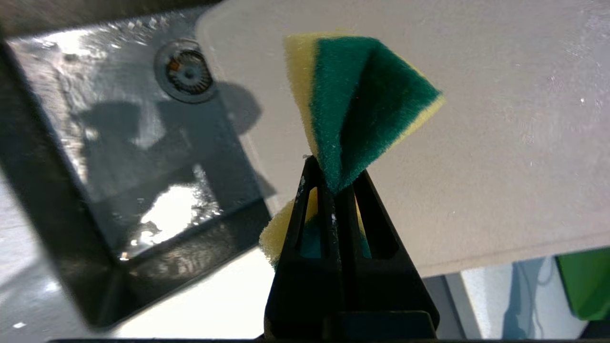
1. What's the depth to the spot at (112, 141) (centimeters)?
50.9 centimeters
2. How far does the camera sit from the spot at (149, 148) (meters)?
0.537 meters
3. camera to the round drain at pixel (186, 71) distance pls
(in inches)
22.9 inches
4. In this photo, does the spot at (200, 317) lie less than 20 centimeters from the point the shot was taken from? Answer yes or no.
no
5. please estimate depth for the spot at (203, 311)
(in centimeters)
34.9 centimeters
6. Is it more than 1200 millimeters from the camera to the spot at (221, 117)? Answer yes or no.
no
